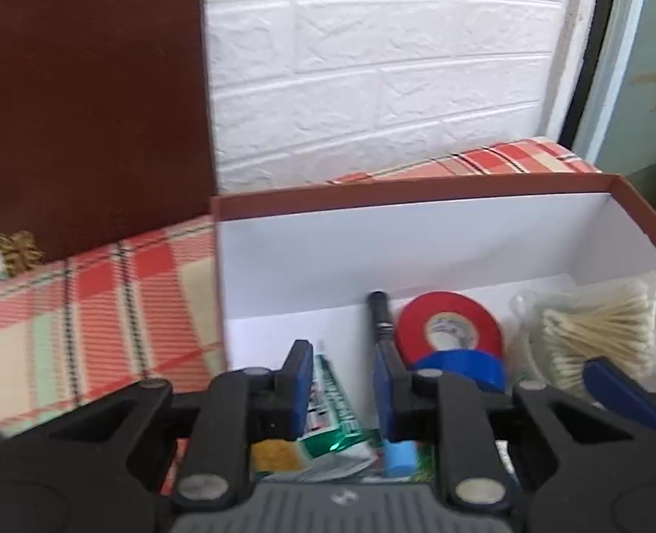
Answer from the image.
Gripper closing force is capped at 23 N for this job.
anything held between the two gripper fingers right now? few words no, the fingers are open
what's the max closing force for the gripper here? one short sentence The closing force is capped at 23 N.
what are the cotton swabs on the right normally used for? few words cleaning or applying small amounts
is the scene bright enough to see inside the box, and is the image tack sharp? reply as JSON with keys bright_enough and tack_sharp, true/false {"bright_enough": true, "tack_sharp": false}
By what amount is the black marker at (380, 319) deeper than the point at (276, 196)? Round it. 6 centimetres
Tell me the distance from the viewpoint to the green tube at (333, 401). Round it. 23 centimetres
